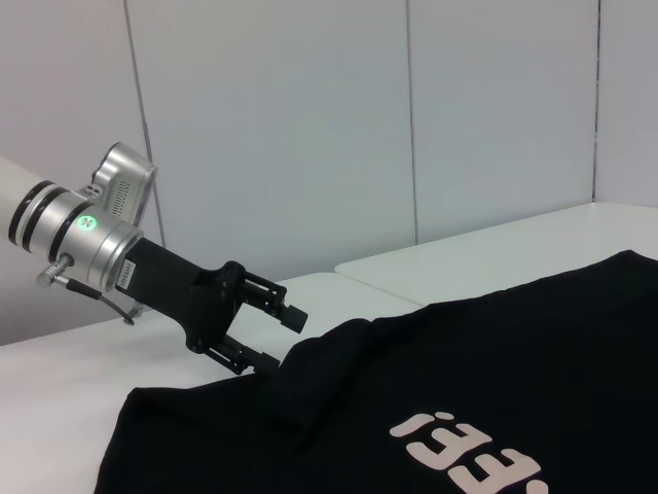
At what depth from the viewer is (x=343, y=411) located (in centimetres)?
47.8

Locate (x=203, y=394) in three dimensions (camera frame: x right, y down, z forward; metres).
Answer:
(-0.108, 0.120, 0.513)

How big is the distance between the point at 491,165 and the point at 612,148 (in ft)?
0.799

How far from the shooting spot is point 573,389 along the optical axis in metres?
0.488

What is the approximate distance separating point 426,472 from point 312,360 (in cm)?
17.0

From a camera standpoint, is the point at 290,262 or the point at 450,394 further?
the point at 290,262

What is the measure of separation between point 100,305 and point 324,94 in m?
0.406

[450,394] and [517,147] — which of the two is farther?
[517,147]

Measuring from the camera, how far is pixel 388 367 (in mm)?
546

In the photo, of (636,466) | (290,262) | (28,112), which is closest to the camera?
(636,466)

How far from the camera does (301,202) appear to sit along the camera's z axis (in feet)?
2.895

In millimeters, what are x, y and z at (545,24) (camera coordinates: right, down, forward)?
(338, -361, 1013)

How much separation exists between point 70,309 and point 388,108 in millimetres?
510

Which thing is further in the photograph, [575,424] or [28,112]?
[28,112]

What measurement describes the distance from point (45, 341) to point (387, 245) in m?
0.494

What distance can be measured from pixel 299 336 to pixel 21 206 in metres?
0.285

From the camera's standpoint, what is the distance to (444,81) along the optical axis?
0.947m

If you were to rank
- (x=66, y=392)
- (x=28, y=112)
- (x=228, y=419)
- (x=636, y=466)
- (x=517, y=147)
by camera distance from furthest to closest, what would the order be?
1. (x=517, y=147)
2. (x=28, y=112)
3. (x=66, y=392)
4. (x=228, y=419)
5. (x=636, y=466)

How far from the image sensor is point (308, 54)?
0.841 meters

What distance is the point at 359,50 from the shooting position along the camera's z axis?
0.873 metres

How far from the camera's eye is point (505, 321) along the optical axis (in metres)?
0.632

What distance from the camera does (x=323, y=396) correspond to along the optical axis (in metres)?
0.498

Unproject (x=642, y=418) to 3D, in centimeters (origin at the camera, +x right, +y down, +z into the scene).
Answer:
(21.4, 11.9, 44.0)
